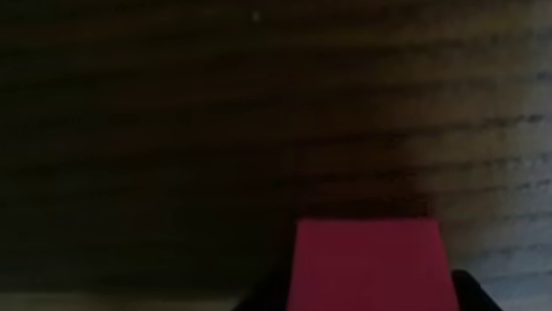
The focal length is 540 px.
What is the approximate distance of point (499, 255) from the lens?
10.2 centimetres

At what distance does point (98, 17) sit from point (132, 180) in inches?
1.15

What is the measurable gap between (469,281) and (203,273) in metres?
0.050

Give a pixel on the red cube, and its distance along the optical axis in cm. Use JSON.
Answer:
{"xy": [373, 275], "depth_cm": 8.6}

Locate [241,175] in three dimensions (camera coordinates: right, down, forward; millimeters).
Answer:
(-6, 3, 99)

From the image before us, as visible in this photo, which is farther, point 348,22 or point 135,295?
point 135,295

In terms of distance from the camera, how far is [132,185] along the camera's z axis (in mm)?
102

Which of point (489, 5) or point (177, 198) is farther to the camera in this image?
point (177, 198)

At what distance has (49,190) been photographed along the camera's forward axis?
0.104 meters

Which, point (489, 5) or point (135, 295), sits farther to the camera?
point (135, 295)

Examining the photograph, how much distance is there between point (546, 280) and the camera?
0.103 metres

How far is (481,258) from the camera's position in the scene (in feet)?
0.338

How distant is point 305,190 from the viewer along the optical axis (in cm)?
9.9

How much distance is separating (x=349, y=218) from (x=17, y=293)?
6.6 cm

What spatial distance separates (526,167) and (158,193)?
2.64 inches

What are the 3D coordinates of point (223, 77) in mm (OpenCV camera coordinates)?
(-8, -13, 91)

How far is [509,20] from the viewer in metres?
0.083

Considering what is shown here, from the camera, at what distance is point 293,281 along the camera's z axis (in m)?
0.087
